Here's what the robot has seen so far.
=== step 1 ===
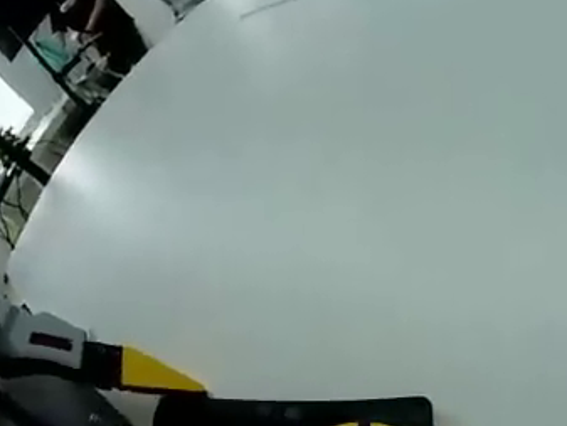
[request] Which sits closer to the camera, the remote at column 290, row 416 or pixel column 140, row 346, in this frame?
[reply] The remote at column 290, row 416.
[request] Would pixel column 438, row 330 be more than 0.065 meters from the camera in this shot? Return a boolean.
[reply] True
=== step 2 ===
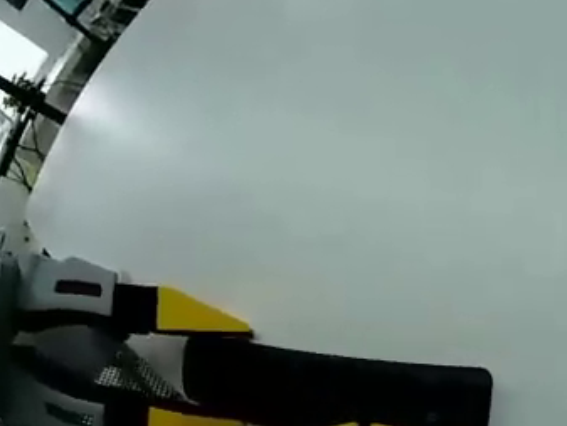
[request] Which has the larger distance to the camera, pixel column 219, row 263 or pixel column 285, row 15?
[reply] Pixel column 285, row 15.
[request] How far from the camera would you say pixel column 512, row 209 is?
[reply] 0.126 meters.
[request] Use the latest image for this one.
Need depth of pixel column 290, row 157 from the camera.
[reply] 0.212 meters.
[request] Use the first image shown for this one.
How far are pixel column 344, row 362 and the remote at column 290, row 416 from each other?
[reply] 0.036 meters.
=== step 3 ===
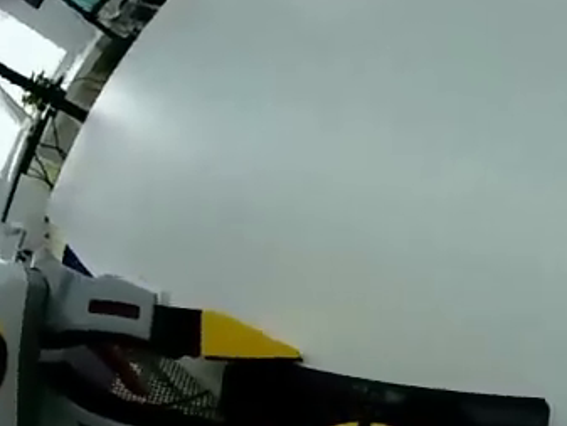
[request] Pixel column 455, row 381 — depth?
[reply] 0.116 meters.
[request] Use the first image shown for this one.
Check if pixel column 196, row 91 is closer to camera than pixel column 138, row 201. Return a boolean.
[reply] False
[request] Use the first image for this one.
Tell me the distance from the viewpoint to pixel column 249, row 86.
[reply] 0.357 meters.
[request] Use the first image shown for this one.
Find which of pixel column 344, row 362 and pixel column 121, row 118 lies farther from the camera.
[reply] Pixel column 121, row 118.
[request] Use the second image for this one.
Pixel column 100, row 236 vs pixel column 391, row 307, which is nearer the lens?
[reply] Pixel column 391, row 307.
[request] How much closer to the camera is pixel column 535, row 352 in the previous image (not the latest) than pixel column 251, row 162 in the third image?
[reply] 0.148 meters.
